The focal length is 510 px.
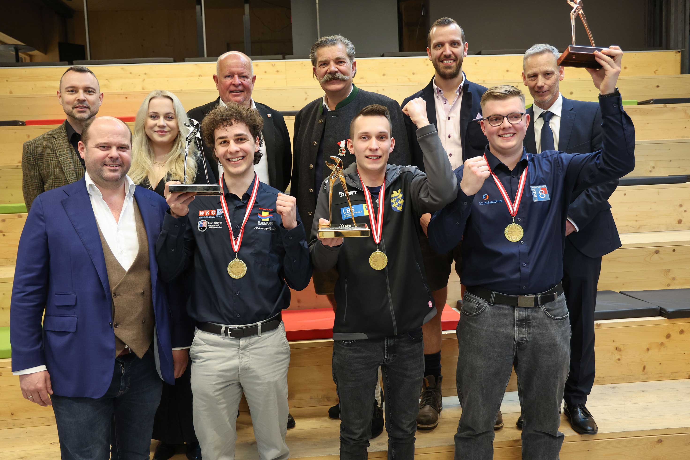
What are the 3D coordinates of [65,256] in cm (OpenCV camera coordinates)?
(-93, 9, 169)

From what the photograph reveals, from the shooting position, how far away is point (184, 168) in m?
2.17

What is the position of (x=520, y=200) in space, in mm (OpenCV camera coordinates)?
(679, -114, 1998)

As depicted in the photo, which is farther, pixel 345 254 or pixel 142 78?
pixel 142 78

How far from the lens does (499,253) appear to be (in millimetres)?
1975

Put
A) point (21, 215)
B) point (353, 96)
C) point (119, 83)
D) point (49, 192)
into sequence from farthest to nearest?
point (119, 83)
point (21, 215)
point (353, 96)
point (49, 192)

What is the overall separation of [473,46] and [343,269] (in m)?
7.12

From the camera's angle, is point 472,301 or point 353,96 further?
point 353,96

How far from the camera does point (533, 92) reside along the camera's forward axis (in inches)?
96.6

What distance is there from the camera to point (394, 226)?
2.00 meters

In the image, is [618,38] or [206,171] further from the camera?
[618,38]

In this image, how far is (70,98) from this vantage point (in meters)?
2.44

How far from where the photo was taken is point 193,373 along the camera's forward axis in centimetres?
192

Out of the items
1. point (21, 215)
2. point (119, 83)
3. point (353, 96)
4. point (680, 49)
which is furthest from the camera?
point (680, 49)

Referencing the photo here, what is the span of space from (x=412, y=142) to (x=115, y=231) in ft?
4.67

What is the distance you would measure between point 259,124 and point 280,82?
3.99m

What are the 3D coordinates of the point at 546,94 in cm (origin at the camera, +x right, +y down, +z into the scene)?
(94, -63, 241)

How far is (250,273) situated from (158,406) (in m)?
0.63

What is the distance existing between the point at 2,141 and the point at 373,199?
381 centimetres

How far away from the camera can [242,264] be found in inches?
75.5

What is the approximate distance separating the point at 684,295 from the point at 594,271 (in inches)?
46.6

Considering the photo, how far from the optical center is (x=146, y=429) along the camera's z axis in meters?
1.87

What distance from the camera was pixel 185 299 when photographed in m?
2.08
